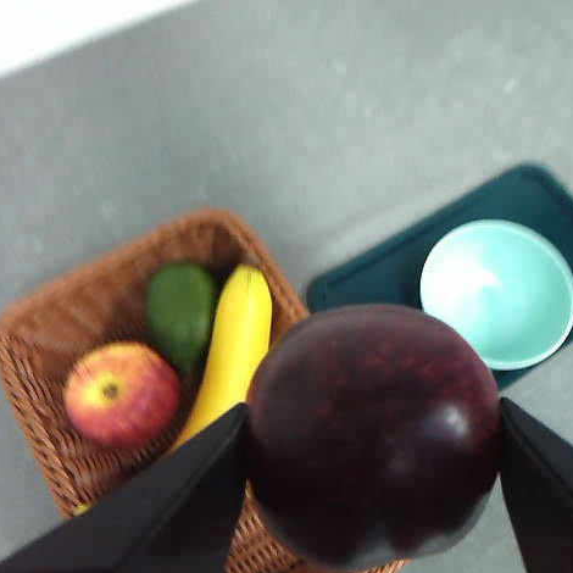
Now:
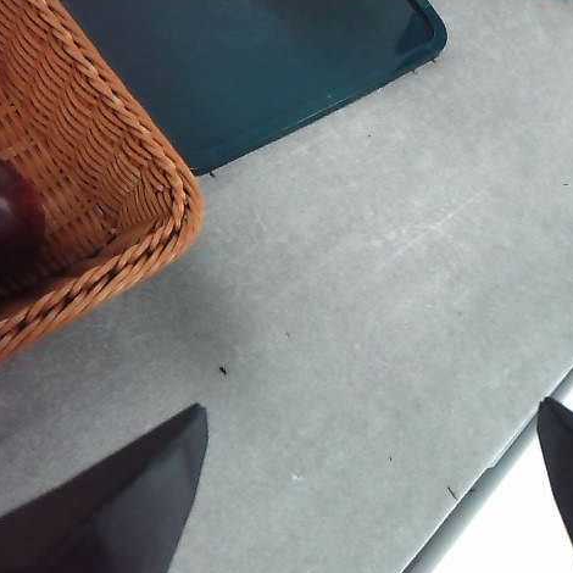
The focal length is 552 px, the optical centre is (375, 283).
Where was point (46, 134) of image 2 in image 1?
hidden
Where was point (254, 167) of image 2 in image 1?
hidden
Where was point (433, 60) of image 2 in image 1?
out of view
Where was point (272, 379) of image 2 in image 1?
out of view
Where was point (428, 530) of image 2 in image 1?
out of view
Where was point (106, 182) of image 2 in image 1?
hidden
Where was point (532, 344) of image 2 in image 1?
out of view
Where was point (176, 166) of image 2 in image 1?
hidden
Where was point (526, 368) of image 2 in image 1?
out of view
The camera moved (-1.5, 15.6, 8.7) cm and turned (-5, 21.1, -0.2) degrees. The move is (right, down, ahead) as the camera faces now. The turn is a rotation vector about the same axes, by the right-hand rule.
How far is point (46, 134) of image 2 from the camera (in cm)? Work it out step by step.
Same point in image 1: hidden, so can't triangulate
Estimated depth ≈ 29.9 cm
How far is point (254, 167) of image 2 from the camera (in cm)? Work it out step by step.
Same point in image 1: hidden, so can't triangulate
Estimated depth ≈ 35.7 cm
